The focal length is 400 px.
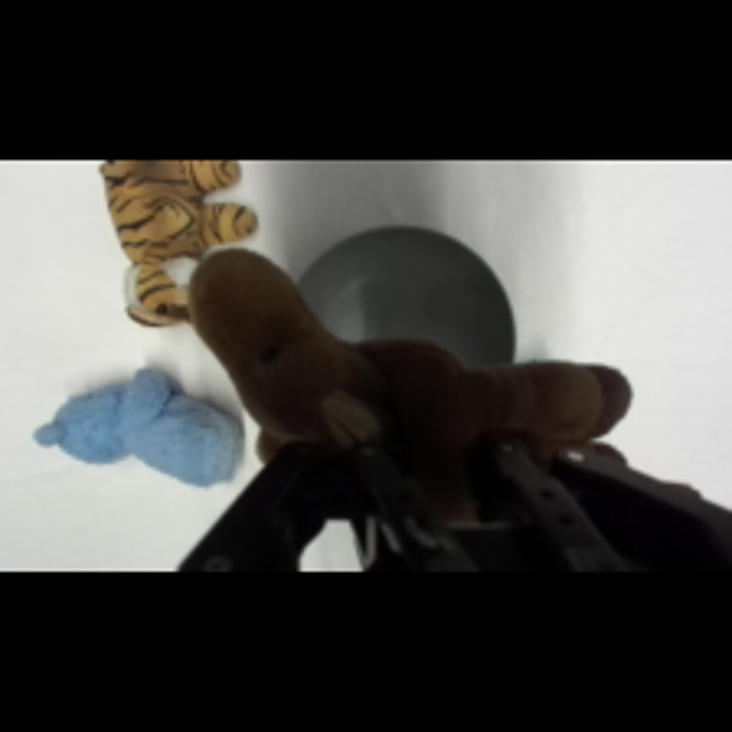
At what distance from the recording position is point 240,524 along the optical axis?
0.088 metres

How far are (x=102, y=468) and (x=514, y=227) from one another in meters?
0.424

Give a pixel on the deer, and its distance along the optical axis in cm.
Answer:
[377,393], 13.8 cm

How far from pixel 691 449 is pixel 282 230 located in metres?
0.440

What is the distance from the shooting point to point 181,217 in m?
0.266

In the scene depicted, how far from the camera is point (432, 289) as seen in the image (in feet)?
1.069

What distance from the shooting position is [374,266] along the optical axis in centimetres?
32.0

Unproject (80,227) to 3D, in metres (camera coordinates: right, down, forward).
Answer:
(-0.228, -0.115, 0.313)

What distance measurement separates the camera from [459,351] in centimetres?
33.5

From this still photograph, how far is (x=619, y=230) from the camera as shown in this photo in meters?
0.338

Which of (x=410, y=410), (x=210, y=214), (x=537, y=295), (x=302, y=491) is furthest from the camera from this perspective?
(x=537, y=295)

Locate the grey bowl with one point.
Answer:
(429, 295)

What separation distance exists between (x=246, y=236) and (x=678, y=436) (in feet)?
1.446

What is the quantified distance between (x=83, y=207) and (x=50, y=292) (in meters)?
0.075

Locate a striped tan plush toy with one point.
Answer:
[171,220]

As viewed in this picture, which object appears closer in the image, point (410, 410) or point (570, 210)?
point (410, 410)

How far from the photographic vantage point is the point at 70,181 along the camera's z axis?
12.01 inches

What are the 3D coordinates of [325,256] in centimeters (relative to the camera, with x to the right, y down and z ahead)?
(-3.0, -8.2, 28.2)

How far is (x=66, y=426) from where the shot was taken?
0.985ft

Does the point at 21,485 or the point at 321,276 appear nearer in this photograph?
the point at 321,276

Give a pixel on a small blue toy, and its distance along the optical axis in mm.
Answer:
(155, 432), 294 mm
